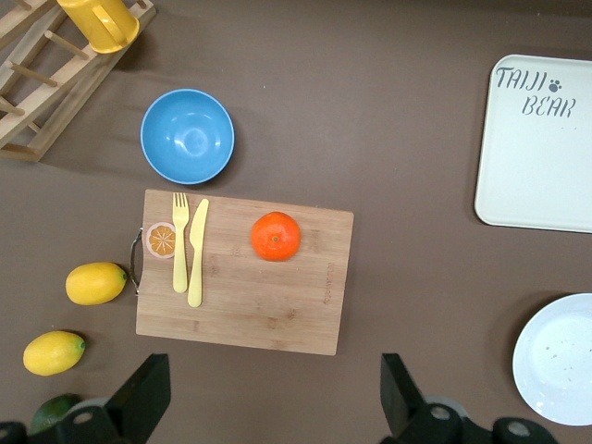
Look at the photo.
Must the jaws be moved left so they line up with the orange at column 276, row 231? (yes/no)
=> yes
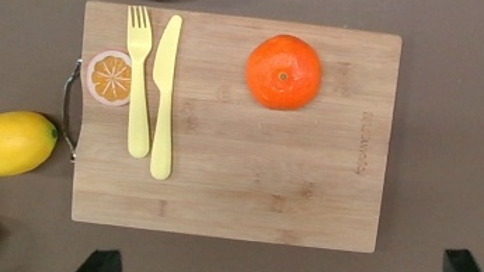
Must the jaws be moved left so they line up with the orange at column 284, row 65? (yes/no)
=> yes
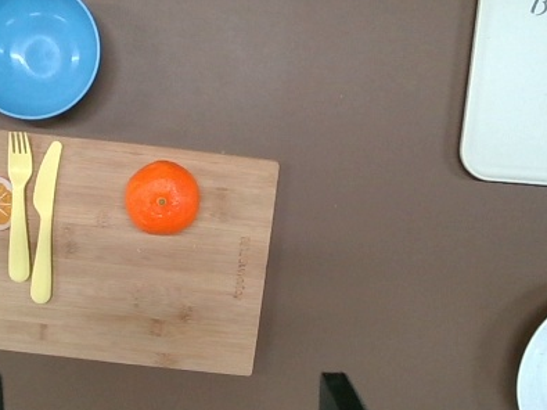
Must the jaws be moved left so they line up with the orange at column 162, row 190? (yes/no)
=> yes
